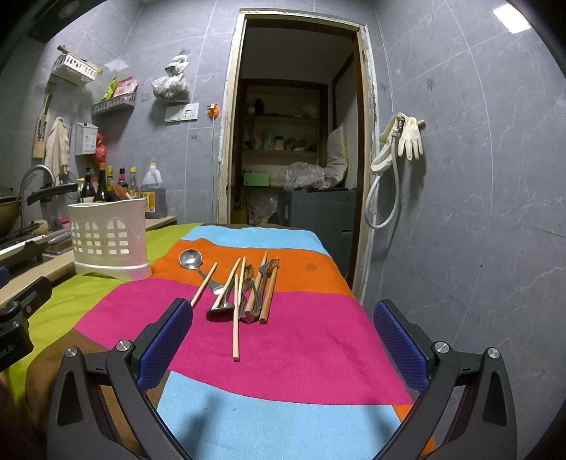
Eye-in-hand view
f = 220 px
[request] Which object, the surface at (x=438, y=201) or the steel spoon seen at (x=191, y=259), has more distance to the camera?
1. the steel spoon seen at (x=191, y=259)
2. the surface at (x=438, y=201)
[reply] 2
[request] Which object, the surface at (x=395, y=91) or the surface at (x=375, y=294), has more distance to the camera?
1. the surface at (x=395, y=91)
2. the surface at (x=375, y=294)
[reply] 2
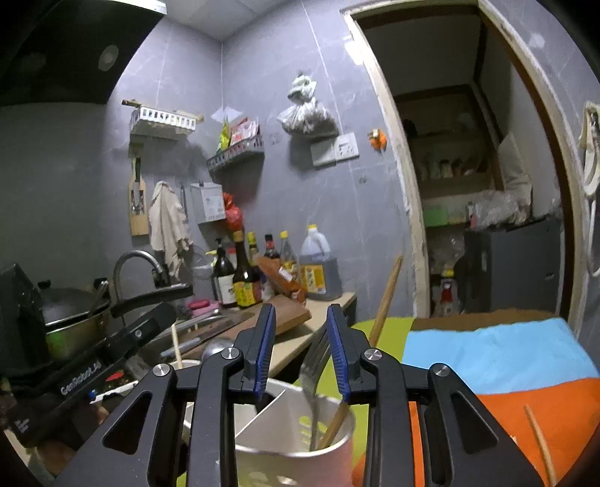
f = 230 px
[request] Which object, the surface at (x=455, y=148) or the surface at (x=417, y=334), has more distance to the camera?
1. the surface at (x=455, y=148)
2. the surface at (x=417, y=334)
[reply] 1
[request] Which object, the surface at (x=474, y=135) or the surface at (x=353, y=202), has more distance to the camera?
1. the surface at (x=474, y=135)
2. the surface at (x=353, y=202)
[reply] 1
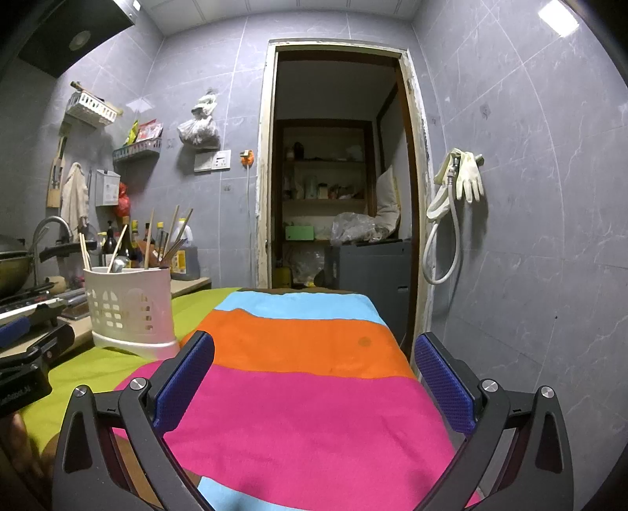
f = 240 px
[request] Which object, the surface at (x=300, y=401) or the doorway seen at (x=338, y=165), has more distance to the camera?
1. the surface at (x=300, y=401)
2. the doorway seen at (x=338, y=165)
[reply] 2
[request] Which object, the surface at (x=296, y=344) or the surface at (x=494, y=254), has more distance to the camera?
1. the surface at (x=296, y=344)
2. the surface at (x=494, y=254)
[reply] 2
